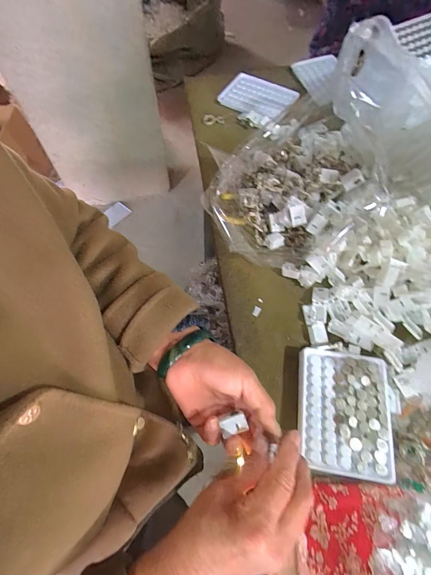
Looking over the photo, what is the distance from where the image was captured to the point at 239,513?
216 millimetres

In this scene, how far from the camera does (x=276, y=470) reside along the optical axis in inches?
9.24

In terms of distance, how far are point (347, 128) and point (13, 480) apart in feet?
2.10

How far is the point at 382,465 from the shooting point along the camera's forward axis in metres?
0.31

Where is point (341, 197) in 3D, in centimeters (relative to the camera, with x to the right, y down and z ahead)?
(18.1, -12.9, 46.0)

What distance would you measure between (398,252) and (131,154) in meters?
1.02

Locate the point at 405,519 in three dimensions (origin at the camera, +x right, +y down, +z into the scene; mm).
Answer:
(184, 228, 296)

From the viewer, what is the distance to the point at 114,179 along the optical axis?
3.954 ft

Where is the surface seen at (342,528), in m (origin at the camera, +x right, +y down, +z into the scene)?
(0.124, 0.238, 0.294)

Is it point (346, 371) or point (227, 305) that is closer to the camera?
point (346, 371)

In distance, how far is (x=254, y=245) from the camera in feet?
1.45

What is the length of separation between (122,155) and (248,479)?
116.8 centimetres

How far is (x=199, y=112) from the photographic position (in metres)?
0.59

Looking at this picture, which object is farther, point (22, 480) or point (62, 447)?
point (62, 447)

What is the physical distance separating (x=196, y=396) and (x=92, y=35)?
936 millimetres

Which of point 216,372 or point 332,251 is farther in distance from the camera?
point 332,251

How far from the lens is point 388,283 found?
0.39 m

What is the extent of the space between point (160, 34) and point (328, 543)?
202.1 cm

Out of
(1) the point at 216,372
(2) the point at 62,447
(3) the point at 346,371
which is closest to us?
(2) the point at 62,447

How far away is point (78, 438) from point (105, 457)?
0.095 ft

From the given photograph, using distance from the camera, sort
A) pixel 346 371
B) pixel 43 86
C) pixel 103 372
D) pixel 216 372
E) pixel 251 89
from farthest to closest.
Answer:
pixel 43 86 → pixel 251 89 → pixel 346 371 → pixel 216 372 → pixel 103 372

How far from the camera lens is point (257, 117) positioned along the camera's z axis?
21.76 inches

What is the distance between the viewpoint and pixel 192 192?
4.591 feet
